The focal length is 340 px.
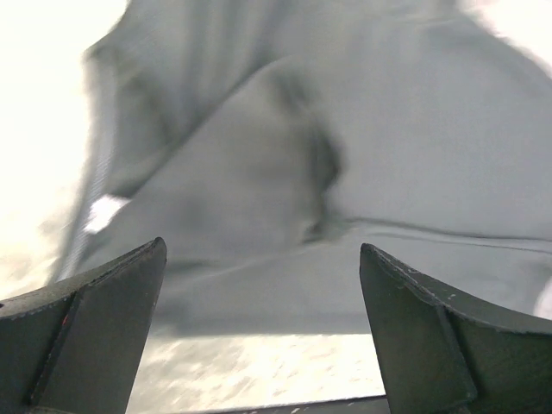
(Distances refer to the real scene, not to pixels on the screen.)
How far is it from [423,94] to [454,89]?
0.034m

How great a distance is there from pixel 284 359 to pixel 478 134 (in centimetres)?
28.4

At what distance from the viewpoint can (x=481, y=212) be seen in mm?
364

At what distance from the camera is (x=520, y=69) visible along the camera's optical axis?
12.15 inches

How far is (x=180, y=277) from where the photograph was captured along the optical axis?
0.813 feet

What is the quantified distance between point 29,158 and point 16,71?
0.146ft

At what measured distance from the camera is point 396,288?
10.3cm

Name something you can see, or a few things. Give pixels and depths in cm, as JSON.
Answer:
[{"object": "rumpled t-shirt", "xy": [362, 147], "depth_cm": 26.9}]

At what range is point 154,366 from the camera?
268mm

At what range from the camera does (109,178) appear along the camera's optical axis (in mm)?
204

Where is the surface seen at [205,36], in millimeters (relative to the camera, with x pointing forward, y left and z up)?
(197, 41, 101)

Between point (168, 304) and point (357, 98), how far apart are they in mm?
209

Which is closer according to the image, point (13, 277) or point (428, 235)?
point (13, 277)

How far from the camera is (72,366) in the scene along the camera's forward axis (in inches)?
3.24

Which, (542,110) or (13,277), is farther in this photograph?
(542,110)

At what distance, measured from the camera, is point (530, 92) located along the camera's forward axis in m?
0.326

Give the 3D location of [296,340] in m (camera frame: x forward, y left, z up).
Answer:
(0.321, -0.021, -0.125)

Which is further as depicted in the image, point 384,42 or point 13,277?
point 384,42
